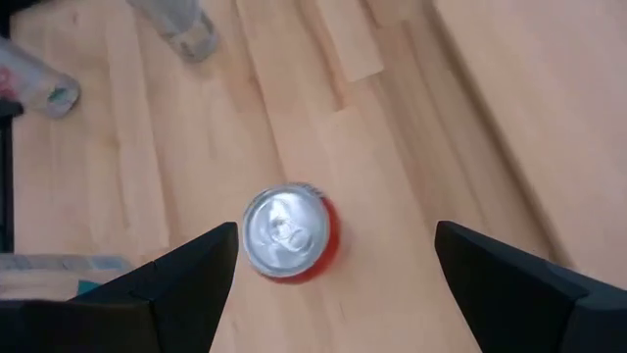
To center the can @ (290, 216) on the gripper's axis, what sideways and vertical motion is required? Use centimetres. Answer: 2.3 cm to the left, then 3.1 cm down
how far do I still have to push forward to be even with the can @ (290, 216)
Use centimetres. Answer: 7.2 cm
